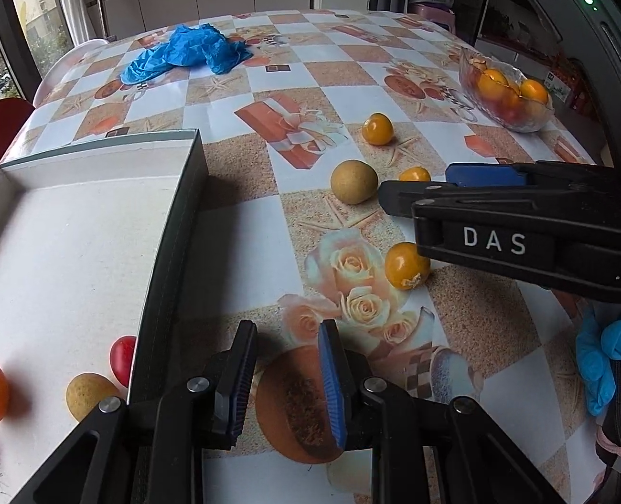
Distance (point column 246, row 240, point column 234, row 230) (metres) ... 0.010
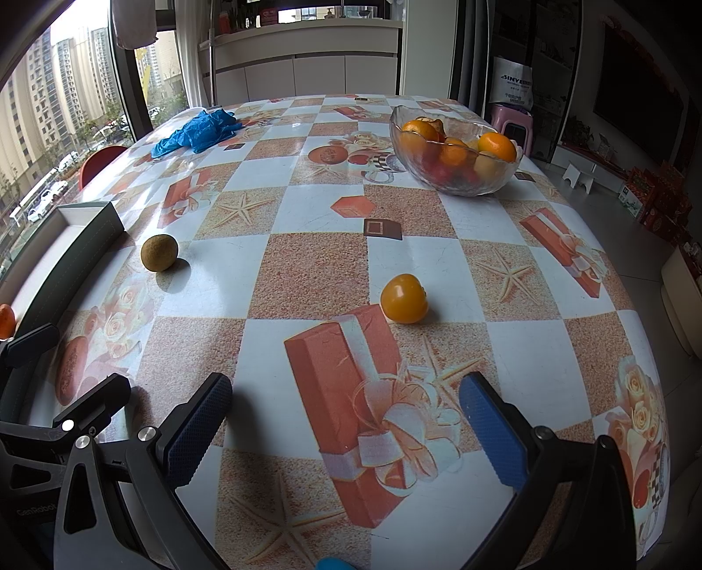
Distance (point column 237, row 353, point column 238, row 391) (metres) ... 0.019
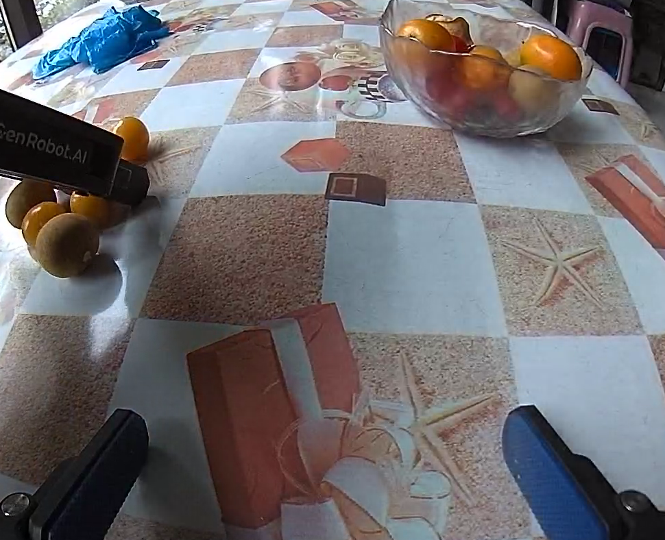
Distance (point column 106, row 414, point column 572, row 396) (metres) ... 0.149
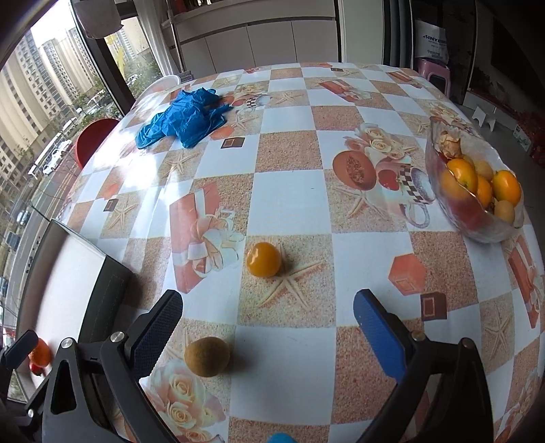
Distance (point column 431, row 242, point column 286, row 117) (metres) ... 0.213
